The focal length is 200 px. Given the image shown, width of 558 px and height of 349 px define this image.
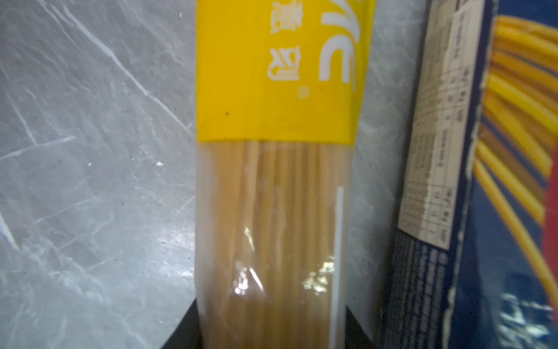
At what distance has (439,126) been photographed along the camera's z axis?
7.3 centimetres

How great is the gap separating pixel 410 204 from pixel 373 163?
0.024 m

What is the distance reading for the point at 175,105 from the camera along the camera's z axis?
99mm

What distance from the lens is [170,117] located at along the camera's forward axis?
9.9 centimetres

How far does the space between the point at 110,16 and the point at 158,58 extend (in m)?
0.031

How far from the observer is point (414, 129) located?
0.088m

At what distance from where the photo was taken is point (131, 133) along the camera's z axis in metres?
0.100

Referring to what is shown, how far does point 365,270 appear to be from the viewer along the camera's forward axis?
10.0 cm

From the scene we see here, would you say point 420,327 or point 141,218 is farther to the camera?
point 141,218

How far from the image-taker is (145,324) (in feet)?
0.338

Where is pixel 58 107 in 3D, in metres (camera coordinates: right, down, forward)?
(-0.109, -0.029, 0.100)

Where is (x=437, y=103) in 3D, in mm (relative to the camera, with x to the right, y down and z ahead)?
(64, -24, 75)

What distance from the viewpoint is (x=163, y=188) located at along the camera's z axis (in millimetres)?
101

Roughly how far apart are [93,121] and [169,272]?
0.082m

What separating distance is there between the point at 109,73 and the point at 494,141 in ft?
0.528

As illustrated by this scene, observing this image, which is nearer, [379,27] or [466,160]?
[466,160]

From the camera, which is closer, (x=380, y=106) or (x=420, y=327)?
(x=420, y=327)

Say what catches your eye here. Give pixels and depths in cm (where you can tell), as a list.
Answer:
- blue Barilla box (498,181): 6.0 cm
- yellow bag (278,90)
- grey marble table (90,181): 10.1 cm
